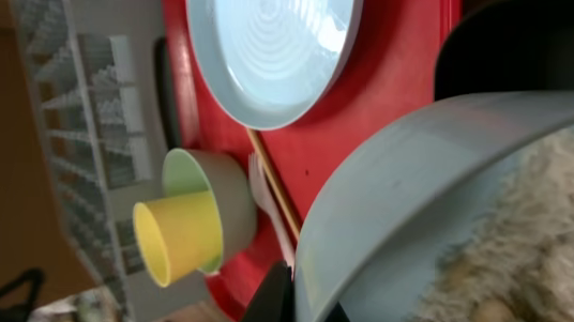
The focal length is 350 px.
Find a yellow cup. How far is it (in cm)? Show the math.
Position in the image: (177, 224)
Opposite edges: (171, 197), (188, 272)
Span in pixels = √((188 - 171)² + (272 - 197)²) = 77 px
True span ≈ 6.5 cm
Depth = focal length · true span / span in pixels = 350 · 6.5 / 77 = 29.5 cm
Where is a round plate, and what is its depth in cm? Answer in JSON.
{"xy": [274, 5], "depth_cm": 24.4}
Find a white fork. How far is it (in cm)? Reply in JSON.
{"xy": [262, 197], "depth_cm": 29.7}
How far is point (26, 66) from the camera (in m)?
0.686
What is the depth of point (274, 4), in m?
0.243
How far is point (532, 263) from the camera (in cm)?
12.5
